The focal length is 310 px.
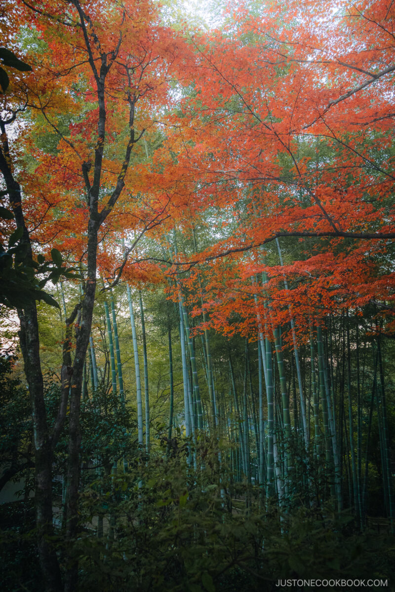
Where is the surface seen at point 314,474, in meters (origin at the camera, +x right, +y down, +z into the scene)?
(1.08, 1.66, 2.90)

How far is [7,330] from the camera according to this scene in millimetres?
5520

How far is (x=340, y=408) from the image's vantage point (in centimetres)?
712

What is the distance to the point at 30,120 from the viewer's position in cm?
465

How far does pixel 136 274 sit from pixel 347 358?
522cm

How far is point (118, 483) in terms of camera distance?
170cm

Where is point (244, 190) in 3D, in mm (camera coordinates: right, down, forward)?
(880, -1967, 5832)

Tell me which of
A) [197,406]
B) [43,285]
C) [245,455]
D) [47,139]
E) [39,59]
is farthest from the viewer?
[245,455]

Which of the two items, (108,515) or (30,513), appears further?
(30,513)

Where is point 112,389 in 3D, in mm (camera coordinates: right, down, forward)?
(-2424, 2663, 8898)

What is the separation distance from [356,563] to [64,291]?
8.14 m

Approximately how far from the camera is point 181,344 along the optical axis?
7086 millimetres

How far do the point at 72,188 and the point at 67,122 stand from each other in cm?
241

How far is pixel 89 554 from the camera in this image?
3.71 feet

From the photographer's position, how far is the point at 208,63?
3.36 meters

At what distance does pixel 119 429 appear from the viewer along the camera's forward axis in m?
4.74

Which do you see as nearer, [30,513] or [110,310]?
[30,513]

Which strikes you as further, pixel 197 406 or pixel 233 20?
pixel 197 406

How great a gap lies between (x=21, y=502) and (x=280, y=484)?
4.26 metres

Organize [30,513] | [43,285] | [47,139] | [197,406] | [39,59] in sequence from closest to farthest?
[43,285] < [39,59] < [30,513] < [47,139] < [197,406]

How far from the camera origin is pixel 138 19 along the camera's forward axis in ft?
10.9

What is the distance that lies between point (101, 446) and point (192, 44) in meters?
5.36

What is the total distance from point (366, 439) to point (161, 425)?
30.0 feet
